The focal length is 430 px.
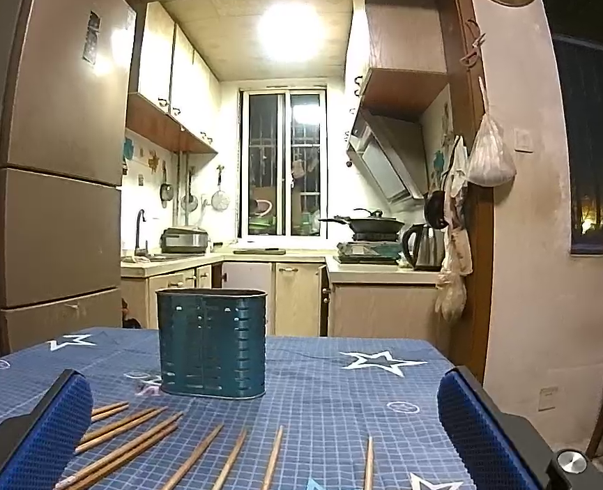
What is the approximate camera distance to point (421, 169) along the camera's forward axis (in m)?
2.343

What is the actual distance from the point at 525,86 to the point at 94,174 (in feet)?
5.201

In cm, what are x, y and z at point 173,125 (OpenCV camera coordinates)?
(-82.1, -78.4, 264.0)

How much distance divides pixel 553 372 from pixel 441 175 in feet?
3.546

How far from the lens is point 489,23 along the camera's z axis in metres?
1.431

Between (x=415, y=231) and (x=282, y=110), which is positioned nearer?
(x=415, y=231)

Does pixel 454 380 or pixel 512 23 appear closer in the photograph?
pixel 454 380

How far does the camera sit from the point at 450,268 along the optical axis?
1.545 meters

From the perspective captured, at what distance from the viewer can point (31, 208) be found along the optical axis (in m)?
0.934

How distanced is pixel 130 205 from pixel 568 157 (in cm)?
257.7

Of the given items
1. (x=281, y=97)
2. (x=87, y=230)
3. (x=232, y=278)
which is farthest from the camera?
(x=281, y=97)

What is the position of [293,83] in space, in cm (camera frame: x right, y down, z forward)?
(-5.7, -144.7, 367.0)

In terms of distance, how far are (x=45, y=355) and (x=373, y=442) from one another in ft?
1.925

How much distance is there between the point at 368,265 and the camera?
212.3 centimetres

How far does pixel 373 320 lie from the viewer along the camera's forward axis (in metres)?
1.745

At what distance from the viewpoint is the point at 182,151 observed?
3.539 metres

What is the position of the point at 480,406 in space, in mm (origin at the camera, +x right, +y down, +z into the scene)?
(45, 39, 95)

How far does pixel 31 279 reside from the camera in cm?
93.7

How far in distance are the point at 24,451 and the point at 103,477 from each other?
305mm

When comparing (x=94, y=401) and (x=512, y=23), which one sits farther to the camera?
(x=512, y=23)

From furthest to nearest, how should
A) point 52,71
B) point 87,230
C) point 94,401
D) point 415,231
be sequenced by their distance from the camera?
1. point 415,231
2. point 87,230
3. point 52,71
4. point 94,401

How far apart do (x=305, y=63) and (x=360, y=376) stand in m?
3.110

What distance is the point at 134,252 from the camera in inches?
105.19
